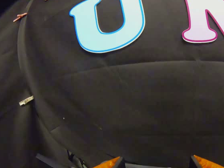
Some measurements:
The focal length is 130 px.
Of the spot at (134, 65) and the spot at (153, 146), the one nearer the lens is the spot at (134, 65).
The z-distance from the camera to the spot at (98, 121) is 65.0 centimeters.
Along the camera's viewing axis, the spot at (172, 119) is 46.6 centimeters out.
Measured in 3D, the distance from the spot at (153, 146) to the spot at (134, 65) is 47.5 centimeters.
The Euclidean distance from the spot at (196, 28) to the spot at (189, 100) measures 30.0 centimeters.
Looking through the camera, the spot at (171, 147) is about 53.0 centimeters away.
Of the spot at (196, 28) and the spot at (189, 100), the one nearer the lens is the spot at (196, 28).
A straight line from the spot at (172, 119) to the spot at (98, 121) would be 37.1 centimeters long.
